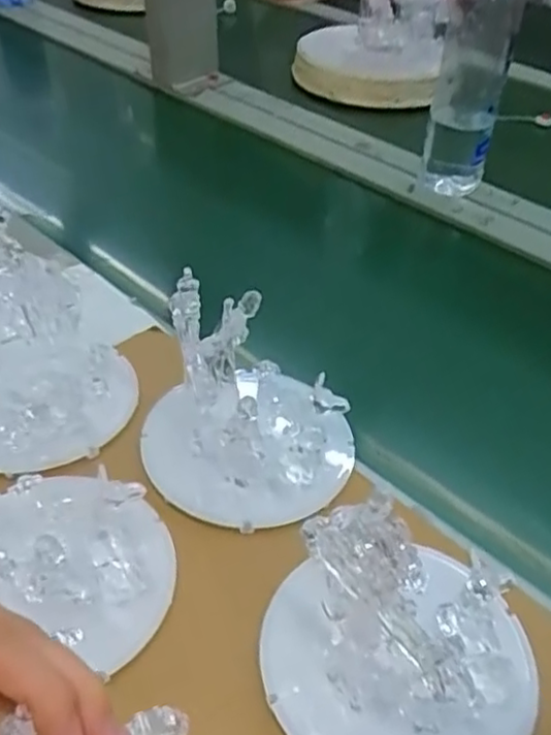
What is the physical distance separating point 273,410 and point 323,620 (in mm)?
149

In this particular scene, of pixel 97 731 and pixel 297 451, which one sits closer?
pixel 97 731

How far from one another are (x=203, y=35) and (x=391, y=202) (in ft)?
1.65

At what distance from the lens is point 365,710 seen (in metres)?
0.31

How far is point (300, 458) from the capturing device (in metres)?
0.42

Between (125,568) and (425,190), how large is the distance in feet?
1.74

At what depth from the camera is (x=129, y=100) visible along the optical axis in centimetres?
112.0

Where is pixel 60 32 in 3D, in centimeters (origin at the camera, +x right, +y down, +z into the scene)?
(-32.5, -50.3, 107.5)

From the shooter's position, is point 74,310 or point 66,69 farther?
point 66,69

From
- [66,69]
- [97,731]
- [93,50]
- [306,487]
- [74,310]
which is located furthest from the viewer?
[66,69]

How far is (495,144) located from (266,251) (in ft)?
1.01

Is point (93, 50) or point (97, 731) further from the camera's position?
point (93, 50)

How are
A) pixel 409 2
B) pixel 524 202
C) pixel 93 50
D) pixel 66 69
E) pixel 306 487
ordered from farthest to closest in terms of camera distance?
1. pixel 66 69
2. pixel 93 50
3. pixel 409 2
4. pixel 524 202
5. pixel 306 487

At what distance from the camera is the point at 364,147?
789 mm

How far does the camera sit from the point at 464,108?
2.286 feet

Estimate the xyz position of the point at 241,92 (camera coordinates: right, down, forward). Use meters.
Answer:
(-0.043, -0.348, 0.904)

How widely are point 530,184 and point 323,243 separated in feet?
0.89

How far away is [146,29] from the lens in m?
1.05

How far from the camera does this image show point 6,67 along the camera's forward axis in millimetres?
1267

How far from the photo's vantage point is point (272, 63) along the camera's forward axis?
4.547 feet

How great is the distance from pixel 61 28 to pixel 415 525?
3.288 feet

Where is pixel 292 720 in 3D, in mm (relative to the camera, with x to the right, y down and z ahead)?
(8, 162, 312)

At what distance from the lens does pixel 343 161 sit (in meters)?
0.77
